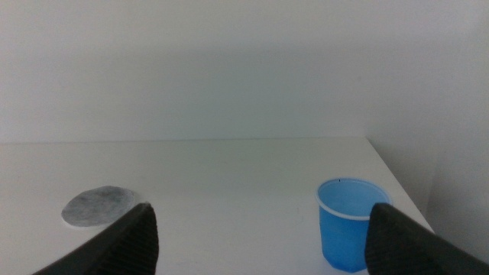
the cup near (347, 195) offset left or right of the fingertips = 101 millimetres right.
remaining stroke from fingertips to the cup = 220 millimetres.
